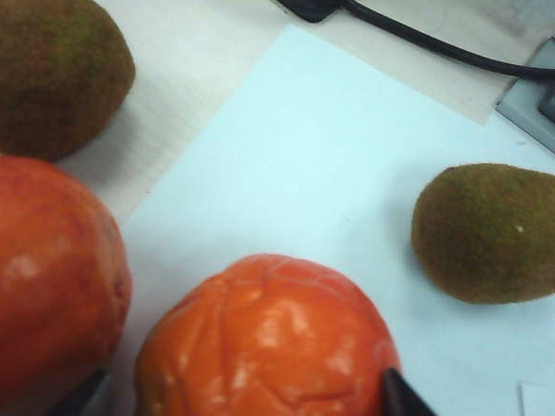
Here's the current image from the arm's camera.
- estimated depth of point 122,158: 0.19 m
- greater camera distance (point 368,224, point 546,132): point 546,132
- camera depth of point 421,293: 0.19 m
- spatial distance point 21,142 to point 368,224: 0.14 m
